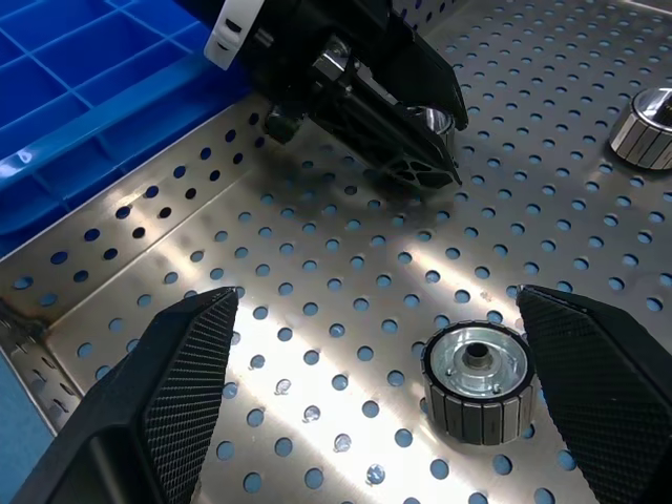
farther-by point (476, 43) vs point (164, 264) (meters) = 0.080
farther-by point (626, 158) vs point (300, 408) (meters) = 0.052
farther-by point (412, 229) vs point (461, 474) (meters) = 0.058
point (412, 229) ↔ point (626, 158) distance (meters) = 0.122
point (599, 203) z distance from camera (meters) = 0.209
